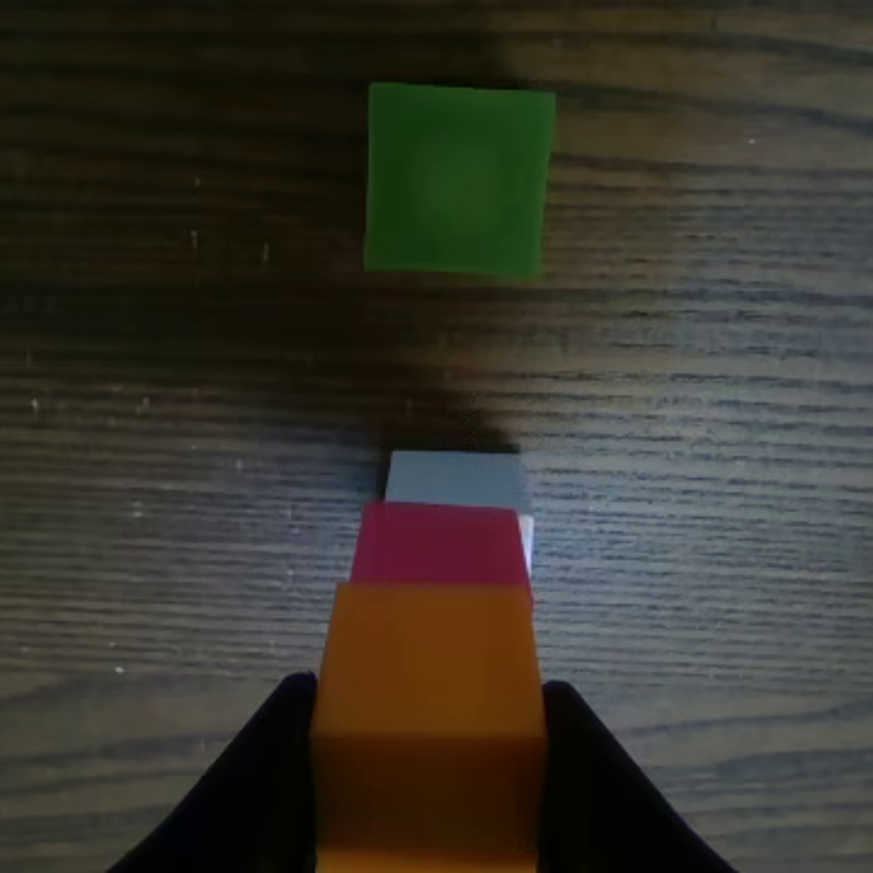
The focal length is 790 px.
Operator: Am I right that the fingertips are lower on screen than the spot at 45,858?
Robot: no
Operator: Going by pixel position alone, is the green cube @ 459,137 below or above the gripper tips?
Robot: above
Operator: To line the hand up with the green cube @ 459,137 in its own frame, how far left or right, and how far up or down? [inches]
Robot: 0.1in to the right, 2.5in up
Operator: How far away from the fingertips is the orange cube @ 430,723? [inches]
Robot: 0.6in
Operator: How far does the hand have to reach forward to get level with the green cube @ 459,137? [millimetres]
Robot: 47mm
